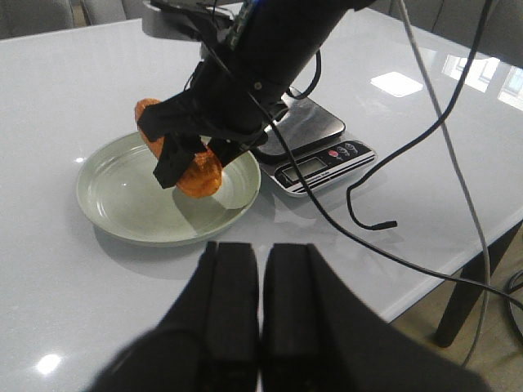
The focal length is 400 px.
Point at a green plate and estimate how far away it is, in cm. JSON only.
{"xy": [120, 196], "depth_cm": 43.8}
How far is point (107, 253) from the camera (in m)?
0.391
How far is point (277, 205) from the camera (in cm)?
45.9
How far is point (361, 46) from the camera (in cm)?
84.0
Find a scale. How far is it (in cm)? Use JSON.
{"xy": [328, 155], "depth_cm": 49.7}
